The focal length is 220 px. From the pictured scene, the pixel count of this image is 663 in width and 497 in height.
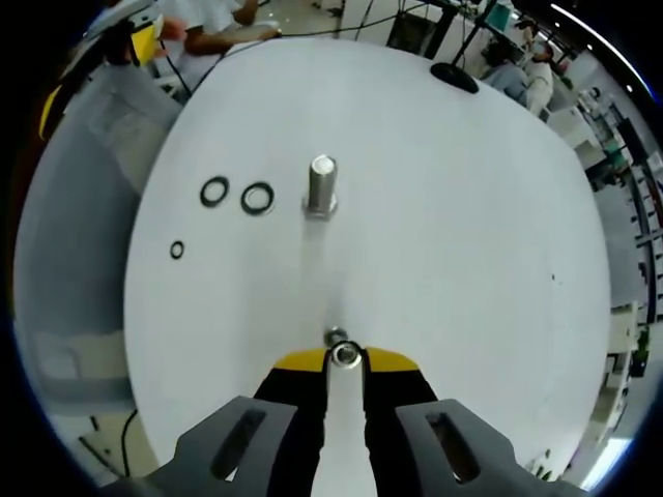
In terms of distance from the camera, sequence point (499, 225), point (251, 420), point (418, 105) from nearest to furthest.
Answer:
point (251, 420) < point (499, 225) < point (418, 105)

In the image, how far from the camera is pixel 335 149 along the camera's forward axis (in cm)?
21.6

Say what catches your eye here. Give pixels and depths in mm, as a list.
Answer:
- small washer [344,355]: 115 mm
- large upright bolt [322,186]: 149 mm

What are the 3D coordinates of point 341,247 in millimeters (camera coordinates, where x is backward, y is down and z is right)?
(-192, -5, 2)

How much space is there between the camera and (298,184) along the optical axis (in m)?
0.201

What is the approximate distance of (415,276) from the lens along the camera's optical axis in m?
0.194

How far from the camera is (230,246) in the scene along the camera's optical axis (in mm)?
180

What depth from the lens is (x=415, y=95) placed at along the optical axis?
26.2cm

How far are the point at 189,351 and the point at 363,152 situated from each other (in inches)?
10.49

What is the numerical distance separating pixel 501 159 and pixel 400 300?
0.289 metres

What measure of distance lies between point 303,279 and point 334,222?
0.058m

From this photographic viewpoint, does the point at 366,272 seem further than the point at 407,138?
No

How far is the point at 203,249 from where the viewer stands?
0.580 feet

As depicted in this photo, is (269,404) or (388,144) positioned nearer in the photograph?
(269,404)

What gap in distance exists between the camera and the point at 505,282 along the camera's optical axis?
0.207 metres

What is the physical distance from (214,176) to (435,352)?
11.12 inches

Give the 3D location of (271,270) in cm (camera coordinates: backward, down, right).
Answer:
(-18.0, 1.5, -5.7)

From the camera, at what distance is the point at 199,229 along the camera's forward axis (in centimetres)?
18.0
